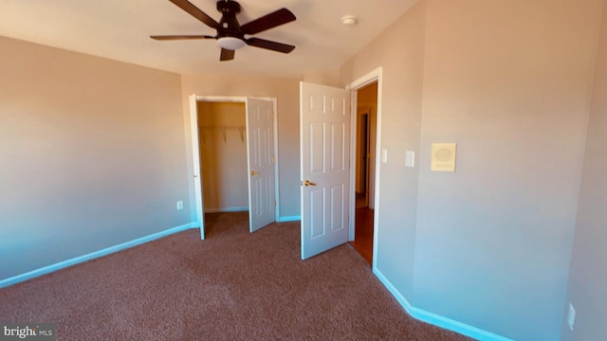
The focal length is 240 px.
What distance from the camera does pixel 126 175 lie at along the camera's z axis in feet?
10.5

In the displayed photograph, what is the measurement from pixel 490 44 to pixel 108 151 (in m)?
3.90

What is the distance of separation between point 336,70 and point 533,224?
109 inches

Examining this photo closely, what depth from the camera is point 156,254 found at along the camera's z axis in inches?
120

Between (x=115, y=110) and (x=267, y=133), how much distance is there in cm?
197

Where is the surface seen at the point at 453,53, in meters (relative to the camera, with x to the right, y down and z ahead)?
(1.01, -0.78, 1.63)

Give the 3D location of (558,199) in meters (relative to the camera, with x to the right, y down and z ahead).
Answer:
(1.47, 0.17, 1.41)

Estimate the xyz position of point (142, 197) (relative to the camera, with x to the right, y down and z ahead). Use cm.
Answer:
(-222, 37, 337)

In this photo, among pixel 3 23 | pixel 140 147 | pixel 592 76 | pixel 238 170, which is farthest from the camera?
pixel 238 170

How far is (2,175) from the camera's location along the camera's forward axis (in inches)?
92.2

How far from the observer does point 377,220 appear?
98.2 inches

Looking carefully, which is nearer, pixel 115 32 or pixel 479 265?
pixel 479 265

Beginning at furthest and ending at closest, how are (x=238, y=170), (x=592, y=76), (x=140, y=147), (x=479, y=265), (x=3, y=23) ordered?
1. (x=238, y=170)
2. (x=140, y=147)
3. (x=3, y=23)
4. (x=479, y=265)
5. (x=592, y=76)

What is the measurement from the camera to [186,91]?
3668 millimetres

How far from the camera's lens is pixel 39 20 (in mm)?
2018

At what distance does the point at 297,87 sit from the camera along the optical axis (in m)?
3.98

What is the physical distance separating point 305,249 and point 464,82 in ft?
7.25

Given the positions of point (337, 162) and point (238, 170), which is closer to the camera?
point (337, 162)

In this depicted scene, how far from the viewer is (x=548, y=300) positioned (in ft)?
4.94

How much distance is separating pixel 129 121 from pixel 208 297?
8.05 ft

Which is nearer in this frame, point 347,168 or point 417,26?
point 417,26

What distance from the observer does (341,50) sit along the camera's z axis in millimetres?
2730

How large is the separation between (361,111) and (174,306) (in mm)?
4502
